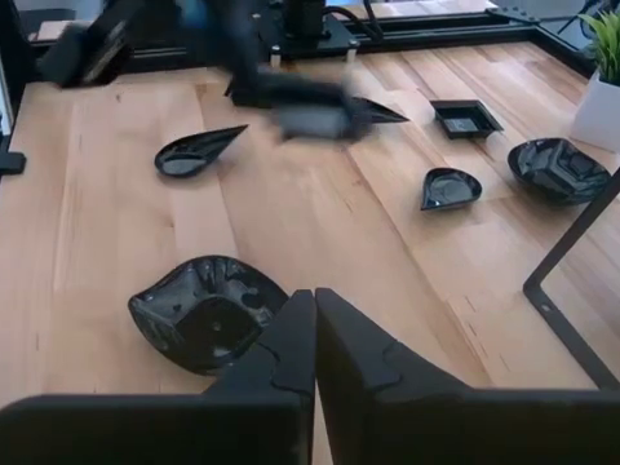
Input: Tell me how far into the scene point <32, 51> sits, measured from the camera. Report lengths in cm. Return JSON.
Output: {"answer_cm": 46.8}
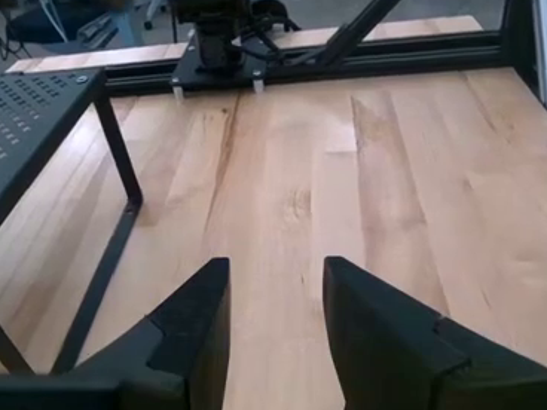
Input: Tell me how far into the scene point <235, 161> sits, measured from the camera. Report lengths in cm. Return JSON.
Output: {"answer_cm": 50.7}
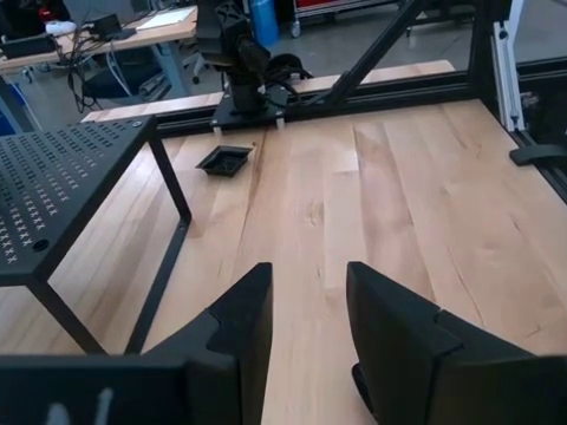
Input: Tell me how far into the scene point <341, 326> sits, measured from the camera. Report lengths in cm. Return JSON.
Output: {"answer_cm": 31.7}
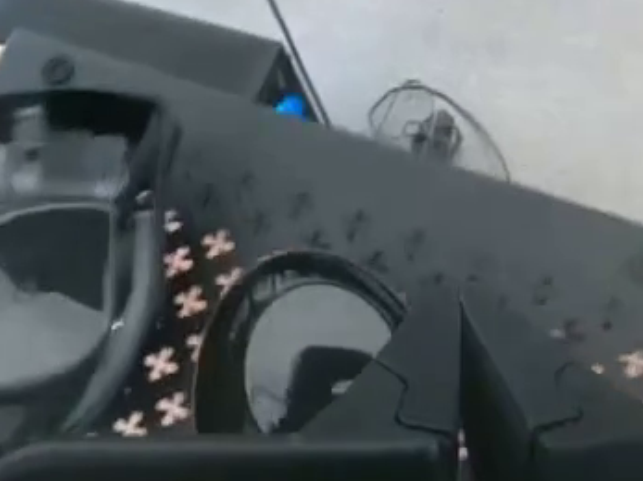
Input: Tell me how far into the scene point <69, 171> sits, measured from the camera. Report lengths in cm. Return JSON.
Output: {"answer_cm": 16.2}
